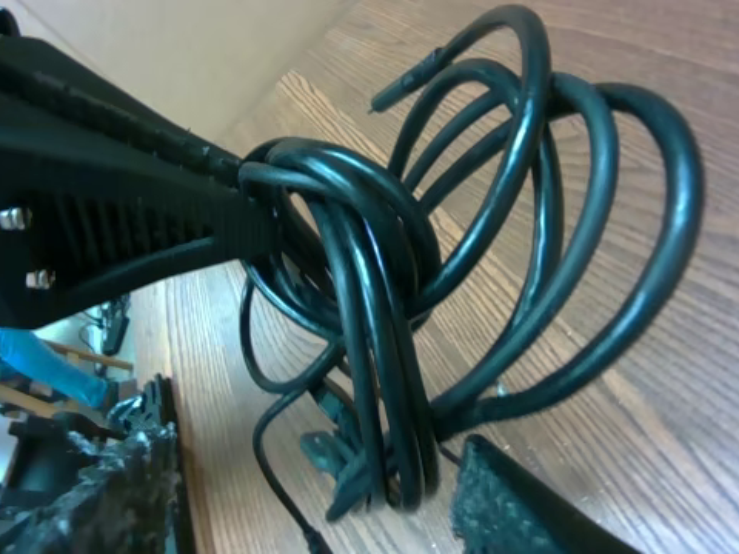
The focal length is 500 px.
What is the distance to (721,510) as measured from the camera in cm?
27.0

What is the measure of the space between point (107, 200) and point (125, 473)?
0.070m

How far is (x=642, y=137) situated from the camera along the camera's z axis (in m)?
0.400

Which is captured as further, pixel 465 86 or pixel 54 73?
pixel 465 86

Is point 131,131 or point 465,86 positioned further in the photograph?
point 465,86

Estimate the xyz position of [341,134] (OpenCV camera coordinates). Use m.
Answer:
(-0.037, -0.182, 0.637)

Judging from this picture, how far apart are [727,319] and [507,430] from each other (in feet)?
0.472

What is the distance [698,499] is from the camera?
0.276 m

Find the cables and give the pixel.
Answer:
(374, 370)

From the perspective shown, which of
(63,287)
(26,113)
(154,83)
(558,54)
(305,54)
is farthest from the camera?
(305,54)

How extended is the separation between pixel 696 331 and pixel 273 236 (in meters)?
0.287

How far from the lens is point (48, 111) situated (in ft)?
0.385

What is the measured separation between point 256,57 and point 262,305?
47.4 cm

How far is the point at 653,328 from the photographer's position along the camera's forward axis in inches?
12.94

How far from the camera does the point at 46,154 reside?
103 millimetres

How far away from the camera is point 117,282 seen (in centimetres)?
13.1

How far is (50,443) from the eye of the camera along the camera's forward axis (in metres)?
0.369

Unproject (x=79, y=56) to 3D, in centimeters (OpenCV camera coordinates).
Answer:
(-43.3, -33.1, 70.1)
